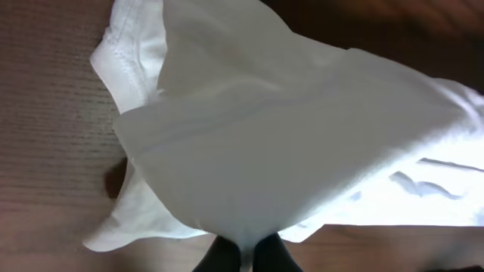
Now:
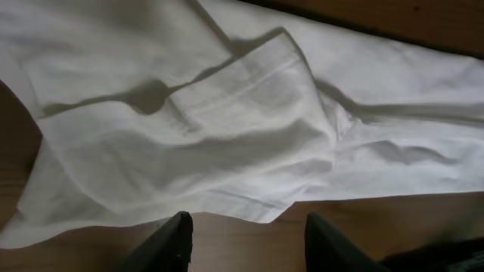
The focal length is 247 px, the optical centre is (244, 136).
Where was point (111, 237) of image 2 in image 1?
[134, 249]
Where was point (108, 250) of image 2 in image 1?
[128, 261]
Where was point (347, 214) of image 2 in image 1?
[351, 237]
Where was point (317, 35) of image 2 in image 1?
hidden
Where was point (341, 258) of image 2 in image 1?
on the gripper
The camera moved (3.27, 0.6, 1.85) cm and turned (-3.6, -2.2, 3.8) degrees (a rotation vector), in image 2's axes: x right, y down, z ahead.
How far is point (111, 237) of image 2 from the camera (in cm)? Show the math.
In image 1: (134, 249)
Lens distortion: small
Without the rotation = (134, 249) rotated by (3.6, 2.2, -3.8) degrees = (155, 236)
Shift in x = 155 - 111 = 44 px
Pixels from centre = 155 - 244 = -89 px
Depth = (focal length · move right - pixels from centre · move ahead) / shift = (247 · 3.27 - (-89) · 1.85) / 44 = (807.69 - (-164.65)) / 44 = 972.34 / 44 = 22.1 cm
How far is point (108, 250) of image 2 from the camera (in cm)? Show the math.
In image 1: (128, 261)
Lens distortion: small
Without the rotation = (128, 261) rotated by (3.6, 2.2, -3.8) degrees = (150, 247)
Shift in x = 150 - 108 = 42 px
Pixels from centre = 150 - 244 = -94 px
Depth = (focal length · move right - pixels from centre · move ahead) / shift = (247 · 3.27 - (-94) · 1.85) / 42 = (807.69 - (-173.9)) / 42 = 981.59 / 42 = 23.4 cm
